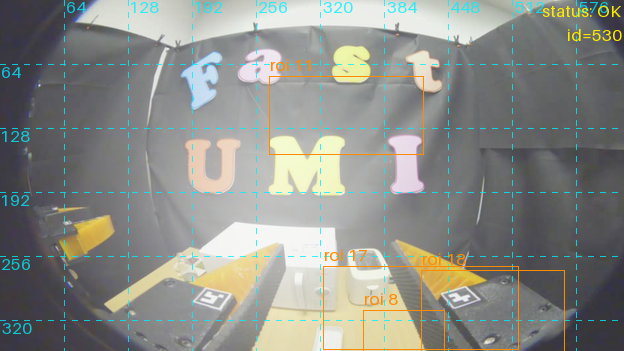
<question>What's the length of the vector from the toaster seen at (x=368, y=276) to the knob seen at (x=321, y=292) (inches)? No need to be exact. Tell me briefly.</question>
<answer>Looks like 6 inches.</answer>
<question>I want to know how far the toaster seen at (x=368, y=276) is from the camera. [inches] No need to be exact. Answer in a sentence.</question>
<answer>It's about 22 inches away.</answer>
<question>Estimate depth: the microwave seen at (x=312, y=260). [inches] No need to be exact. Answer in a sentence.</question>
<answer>The microwave seen at (x=312, y=260) sits about 21 inches away.</answer>
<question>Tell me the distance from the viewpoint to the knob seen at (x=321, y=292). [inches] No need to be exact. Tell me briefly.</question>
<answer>Roughly 21 inches.</answer>
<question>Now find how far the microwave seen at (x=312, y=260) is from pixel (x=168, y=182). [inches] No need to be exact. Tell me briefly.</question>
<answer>Just about 37 inches.</answer>
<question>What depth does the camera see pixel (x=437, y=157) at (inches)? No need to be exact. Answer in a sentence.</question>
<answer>Pixel (x=437, y=157) sits about 36 inches away.</answer>
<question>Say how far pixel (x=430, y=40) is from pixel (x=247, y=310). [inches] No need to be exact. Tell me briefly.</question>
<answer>Somewhere around 58 inches.</answer>
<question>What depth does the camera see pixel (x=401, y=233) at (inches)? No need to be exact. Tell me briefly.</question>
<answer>Roughly 38 inches.</answer>
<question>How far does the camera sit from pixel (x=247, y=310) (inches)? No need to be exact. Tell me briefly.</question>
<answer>Maybe 3 inches.</answer>
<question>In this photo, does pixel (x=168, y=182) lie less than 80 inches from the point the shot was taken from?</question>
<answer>Yes</answer>
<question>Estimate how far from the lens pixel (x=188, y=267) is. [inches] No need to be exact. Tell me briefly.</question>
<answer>About 21 inches from the camera.</answer>
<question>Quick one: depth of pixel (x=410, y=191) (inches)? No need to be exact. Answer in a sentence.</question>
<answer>I'd estimate 37 inches.</answer>
